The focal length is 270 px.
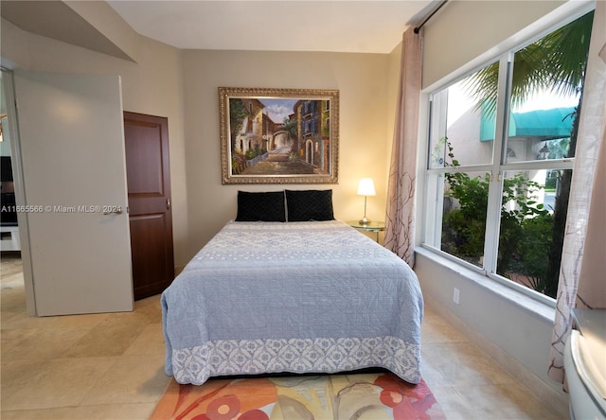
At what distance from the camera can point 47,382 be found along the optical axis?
1617 mm

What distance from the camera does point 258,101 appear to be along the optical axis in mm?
3326

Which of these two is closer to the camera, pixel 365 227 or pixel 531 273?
pixel 531 273

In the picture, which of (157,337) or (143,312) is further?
(143,312)

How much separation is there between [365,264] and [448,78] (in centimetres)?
188

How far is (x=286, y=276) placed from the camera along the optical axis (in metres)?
1.55

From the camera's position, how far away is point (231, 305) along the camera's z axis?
1.52 m

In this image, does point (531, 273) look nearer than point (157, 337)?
Yes

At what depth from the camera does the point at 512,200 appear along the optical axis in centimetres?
187

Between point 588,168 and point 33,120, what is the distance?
3667 millimetres

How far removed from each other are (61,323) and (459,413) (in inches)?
119

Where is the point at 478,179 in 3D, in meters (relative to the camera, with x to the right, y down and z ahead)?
(1.41, -0.25, 2.18)

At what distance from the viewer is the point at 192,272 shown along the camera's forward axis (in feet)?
5.00

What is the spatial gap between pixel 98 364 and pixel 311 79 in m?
3.41

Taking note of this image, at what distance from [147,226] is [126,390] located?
5.60ft

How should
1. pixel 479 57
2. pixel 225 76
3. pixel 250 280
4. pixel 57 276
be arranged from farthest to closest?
pixel 225 76 > pixel 57 276 > pixel 479 57 > pixel 250 280

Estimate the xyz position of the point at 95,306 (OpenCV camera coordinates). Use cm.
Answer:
(-189, 88, 245)

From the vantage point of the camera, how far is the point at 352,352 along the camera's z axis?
1.59 meters

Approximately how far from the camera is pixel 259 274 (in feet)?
5.08

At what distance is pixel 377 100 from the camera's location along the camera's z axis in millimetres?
3473

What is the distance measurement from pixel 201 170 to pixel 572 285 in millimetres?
3395

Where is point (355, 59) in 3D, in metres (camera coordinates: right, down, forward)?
(0.65, -1.88, 3.37)

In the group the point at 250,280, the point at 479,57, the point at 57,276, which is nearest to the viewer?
the point at 250,280
